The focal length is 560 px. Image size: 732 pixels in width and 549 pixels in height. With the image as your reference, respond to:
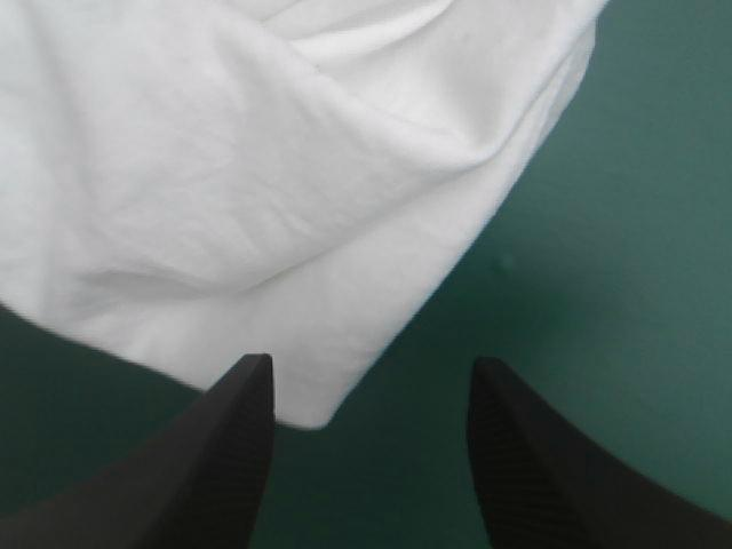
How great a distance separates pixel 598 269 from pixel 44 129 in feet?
0.538

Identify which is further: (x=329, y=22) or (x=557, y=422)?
(x=329, y=22)

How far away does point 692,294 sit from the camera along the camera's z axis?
0.153 metres

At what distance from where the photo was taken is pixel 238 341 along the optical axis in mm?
167

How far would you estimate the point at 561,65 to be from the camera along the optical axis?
0.147m

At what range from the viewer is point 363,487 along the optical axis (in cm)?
17.2

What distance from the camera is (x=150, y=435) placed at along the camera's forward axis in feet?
0.584

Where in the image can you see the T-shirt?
(230, 172)

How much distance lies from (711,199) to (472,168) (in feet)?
0.209

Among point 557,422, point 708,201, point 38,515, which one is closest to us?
point 38,515

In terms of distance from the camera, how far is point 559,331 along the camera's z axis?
6.27 inches

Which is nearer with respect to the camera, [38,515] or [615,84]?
[38,515]

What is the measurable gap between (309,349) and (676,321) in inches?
3.98

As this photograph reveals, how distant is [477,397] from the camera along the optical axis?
112mm

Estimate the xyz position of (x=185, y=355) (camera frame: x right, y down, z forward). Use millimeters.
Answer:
(-54, 32, 171)

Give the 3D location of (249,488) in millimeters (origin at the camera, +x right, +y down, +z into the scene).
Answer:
(-21, 44, 103)

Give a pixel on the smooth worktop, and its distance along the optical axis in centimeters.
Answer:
[618, 229], 15.4 centimeters

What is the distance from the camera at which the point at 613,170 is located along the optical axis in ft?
0.503

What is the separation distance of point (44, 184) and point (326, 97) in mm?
90
